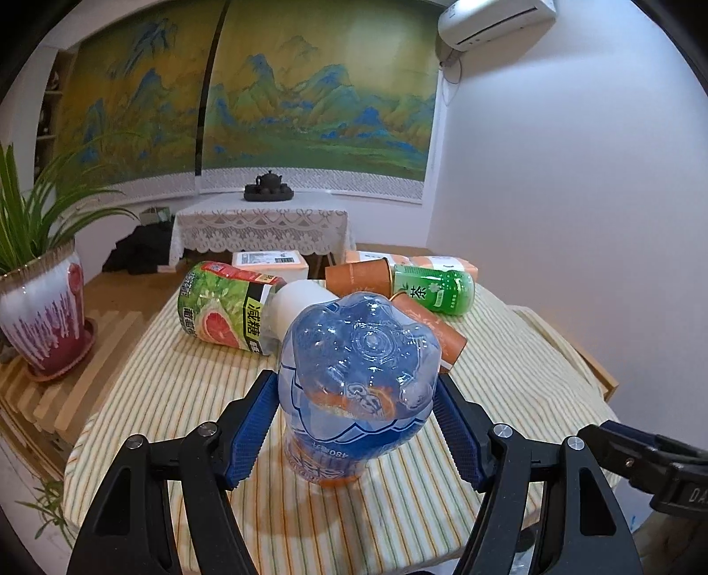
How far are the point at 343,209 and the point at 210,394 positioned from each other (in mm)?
950

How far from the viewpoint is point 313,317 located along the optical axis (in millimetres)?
99

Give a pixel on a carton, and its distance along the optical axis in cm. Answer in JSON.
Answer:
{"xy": [270, 260], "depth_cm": 38.6}

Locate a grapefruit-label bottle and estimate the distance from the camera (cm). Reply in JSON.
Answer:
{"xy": [221, 304], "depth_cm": 22.7}

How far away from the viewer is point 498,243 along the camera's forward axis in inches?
45.55

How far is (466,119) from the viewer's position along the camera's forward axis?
1268mm

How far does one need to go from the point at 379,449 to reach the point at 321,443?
0.021 m

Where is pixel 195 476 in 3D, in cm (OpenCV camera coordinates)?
(-4.1, 4.4, 5.0)

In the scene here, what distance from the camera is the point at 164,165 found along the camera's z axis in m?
1.260

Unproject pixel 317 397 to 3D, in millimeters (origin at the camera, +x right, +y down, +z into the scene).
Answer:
(-12, 30, 80)

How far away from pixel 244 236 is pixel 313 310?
1.007 m

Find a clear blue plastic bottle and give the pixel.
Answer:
(359, 381)

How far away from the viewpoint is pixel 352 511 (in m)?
0.139

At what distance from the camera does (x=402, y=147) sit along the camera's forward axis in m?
1.548

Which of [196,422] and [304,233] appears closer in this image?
[196,422]

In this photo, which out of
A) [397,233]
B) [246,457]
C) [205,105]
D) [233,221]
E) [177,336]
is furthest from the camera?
[397,233]

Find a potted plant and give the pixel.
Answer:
(44,309)

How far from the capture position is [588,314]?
66.5cm

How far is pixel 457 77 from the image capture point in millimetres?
1224

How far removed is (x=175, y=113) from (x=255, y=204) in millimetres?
1051

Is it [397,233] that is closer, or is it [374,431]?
[374,431]
